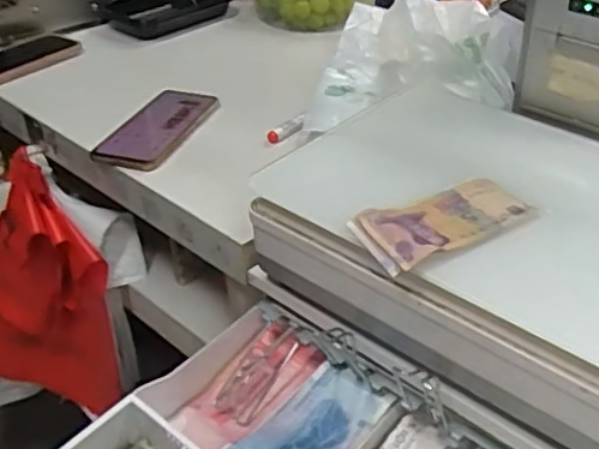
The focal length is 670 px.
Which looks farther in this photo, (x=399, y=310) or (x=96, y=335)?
(x=96, y=335)

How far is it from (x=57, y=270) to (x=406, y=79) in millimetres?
496

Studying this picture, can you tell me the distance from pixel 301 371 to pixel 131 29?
2.158 feet

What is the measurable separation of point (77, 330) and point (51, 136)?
0.874ft

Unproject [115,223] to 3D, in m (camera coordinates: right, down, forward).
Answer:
(-0.218, -0.004, 0.853)

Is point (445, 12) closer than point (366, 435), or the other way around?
point (366, 435)

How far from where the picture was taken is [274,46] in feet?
3.433

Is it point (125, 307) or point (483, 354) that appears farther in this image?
point (125, 307)

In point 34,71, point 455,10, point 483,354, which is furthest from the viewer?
point 34,71

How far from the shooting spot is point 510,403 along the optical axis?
470 millimetres

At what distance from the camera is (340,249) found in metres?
0.508

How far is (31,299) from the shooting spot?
3.133 feet

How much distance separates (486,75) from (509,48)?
81 mm

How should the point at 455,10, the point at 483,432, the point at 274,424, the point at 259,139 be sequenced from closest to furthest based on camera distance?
1. the point at 483,432
2. the point at 274,424
3. the point at 259,139
4. the point at 455,10

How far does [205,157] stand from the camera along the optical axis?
0.769 m

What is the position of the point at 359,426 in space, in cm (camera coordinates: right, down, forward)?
(4.9, 15.8, 54.7)

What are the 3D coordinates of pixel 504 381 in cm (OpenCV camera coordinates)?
(14.0, 10.6, 45.5)

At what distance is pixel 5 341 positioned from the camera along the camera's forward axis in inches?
41.00

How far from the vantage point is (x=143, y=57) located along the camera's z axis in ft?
3.467

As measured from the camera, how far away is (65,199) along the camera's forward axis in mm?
857

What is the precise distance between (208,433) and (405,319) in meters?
0.203

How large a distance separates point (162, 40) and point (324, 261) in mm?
654

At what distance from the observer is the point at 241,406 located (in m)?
0.601
